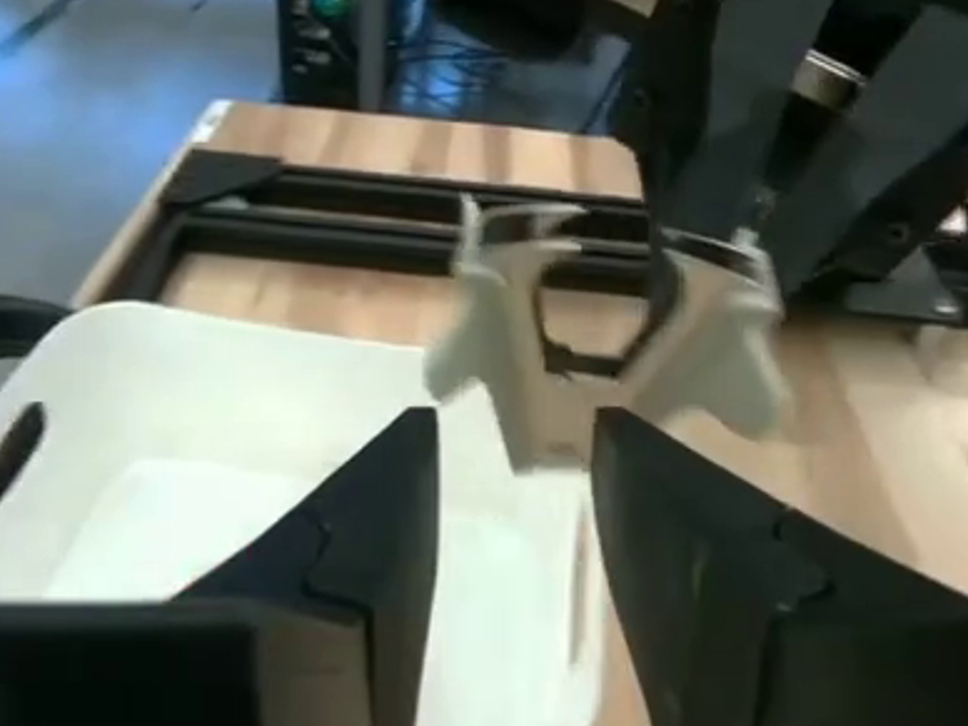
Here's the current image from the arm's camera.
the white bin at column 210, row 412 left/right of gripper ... Left.
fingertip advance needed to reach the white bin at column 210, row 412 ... 7 inches.
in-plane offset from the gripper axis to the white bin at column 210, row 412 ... Left: 4 inches; down: 4 inches.
